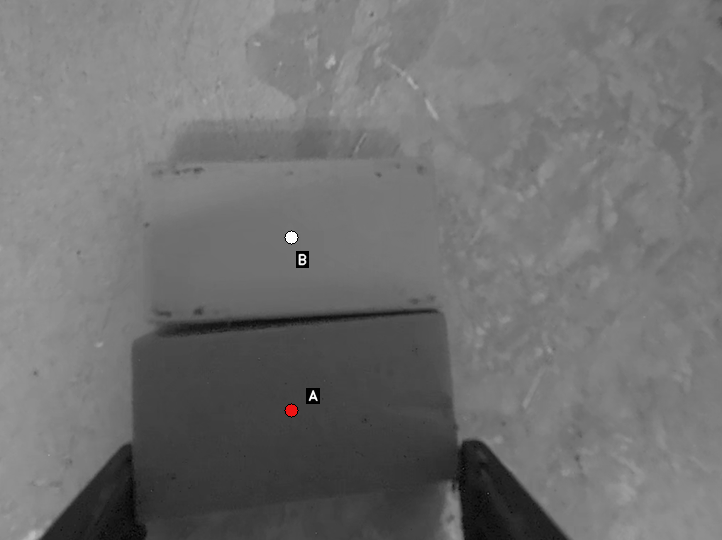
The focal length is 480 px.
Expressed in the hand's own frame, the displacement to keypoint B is zero centimetres left, four centimetres up and two centimetres forward.
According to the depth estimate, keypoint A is nine centimetres from the camera.
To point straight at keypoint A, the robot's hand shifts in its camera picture up.
